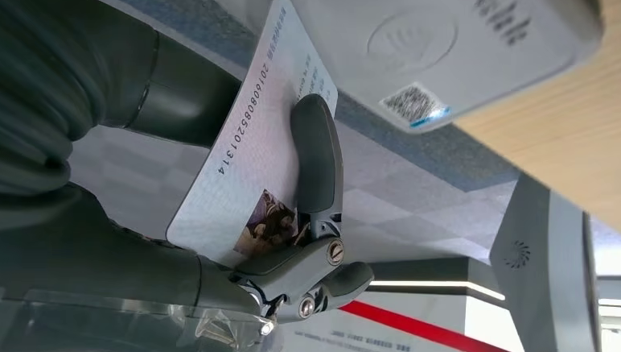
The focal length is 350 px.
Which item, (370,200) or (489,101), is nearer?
(489,101)

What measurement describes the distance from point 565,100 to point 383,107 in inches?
3.69

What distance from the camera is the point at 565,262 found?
1062 mm

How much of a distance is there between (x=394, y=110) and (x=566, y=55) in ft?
0.213

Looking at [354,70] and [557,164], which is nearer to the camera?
[354,70]

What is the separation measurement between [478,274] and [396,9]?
339.6 centimetres

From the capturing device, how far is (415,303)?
3.319m

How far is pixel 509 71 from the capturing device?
12.2cm

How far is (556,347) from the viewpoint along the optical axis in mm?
919

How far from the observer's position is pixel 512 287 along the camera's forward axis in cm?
107.9

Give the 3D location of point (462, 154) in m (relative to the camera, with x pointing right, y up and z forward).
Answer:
(0.704, 0.100, 1.598)

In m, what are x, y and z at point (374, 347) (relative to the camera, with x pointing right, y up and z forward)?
(0.655, -1.757, 3.485)

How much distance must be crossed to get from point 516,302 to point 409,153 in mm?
825

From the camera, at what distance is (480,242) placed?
2.619m

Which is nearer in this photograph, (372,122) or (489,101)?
(489,101)

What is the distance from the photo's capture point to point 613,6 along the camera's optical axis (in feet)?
0.410

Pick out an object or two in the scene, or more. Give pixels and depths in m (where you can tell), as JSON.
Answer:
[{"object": "card reader", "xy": [446, 44], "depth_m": 0.120}, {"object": "white ID card", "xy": [247, 160]}]

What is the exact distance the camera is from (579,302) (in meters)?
1.048
